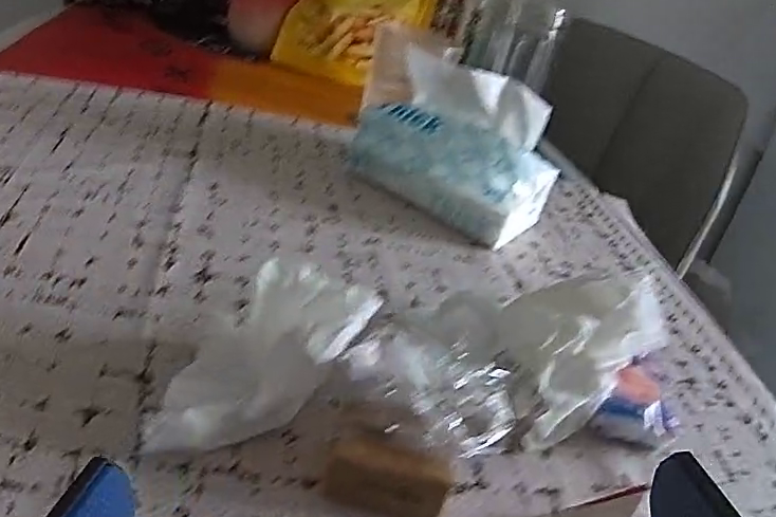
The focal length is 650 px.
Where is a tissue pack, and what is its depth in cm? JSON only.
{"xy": [468, 177], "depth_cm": 46.7}
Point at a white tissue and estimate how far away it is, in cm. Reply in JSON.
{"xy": [251, 377], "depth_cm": 24.4}
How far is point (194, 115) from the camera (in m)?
0.53
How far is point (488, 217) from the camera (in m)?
0.46
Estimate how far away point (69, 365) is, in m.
0.25
